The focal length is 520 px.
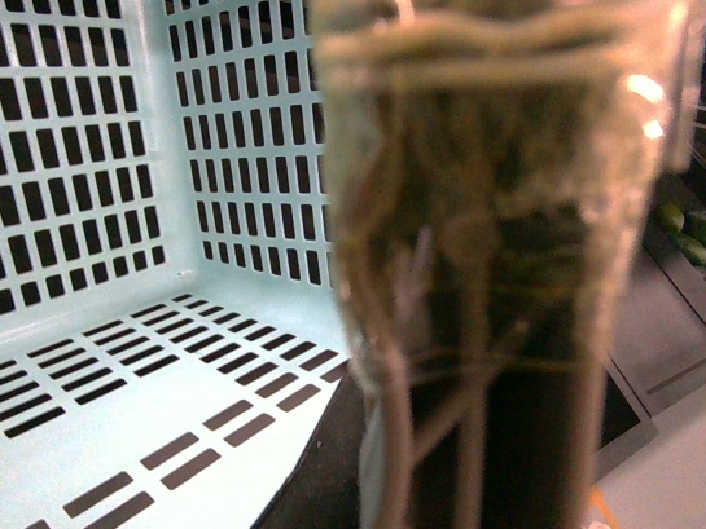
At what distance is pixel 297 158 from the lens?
0.281 meters

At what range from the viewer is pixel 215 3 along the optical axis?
0.279m

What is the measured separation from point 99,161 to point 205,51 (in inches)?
3.60

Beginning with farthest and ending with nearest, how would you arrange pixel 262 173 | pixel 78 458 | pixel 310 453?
1. pixel 262 173
2. pixel 78 458
3. pixel 310 453

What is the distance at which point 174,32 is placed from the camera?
0.309 metres

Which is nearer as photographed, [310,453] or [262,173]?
[310,453]

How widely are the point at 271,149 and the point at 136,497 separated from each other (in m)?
0.186

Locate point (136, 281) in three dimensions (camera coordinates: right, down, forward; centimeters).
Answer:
(-14.2, 1.1, 33.2)

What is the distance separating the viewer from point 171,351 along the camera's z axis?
28.8cm

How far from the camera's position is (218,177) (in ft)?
1.055

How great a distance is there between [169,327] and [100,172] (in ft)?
0.336

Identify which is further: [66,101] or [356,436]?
[66,101]

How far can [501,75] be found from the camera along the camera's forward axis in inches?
2.62

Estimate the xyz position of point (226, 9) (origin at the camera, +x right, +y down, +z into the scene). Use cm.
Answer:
(-7.0, -14.0, 27.7)

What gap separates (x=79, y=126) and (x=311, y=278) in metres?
0.161

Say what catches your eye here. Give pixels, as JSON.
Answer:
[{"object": "blurred handles", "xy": [487, 198]}]

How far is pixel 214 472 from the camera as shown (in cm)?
21.3

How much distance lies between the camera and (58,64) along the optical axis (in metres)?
0.276
